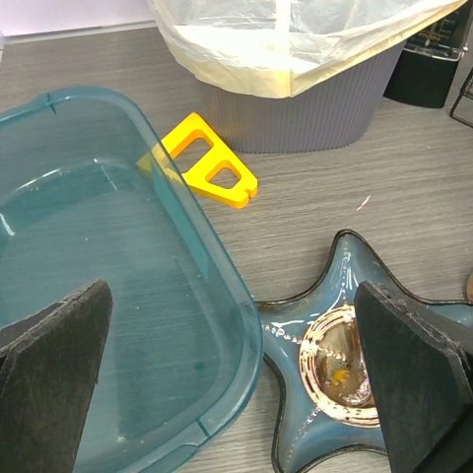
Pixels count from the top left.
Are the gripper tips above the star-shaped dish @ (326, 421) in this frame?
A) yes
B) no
A
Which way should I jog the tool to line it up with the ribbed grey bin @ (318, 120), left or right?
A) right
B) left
A
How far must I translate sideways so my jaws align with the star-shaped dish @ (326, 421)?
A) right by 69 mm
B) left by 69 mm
A
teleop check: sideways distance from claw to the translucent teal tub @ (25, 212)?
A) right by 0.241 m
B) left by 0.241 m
B
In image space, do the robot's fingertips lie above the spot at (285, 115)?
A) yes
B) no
B
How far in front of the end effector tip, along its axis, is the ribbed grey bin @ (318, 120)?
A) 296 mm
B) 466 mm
A
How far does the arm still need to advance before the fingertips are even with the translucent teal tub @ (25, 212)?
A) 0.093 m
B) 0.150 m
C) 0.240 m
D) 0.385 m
C
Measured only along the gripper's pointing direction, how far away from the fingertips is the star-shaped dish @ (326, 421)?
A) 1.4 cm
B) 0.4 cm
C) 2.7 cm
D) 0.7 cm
C
